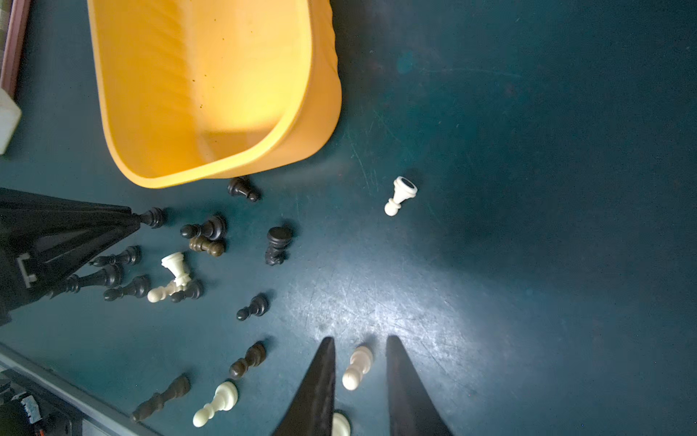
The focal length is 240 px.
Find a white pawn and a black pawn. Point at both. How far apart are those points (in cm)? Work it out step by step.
White pawn: at (405, 189), depth ≈ 15.6 cm
Black pawn: at (257, 307), depth ≈ 20.4 cm
Offset in the image plane ≈ 14.2 cm
Depth offset = 20.4 − 15.6 = 4.8 cm
Straight-line distance = √(offset in the image plane² + depth offset²) = √(14.2² + 4.8²) = 15.0 cm
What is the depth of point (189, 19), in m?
0.219
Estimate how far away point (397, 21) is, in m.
0.168
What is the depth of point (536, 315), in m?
0.145
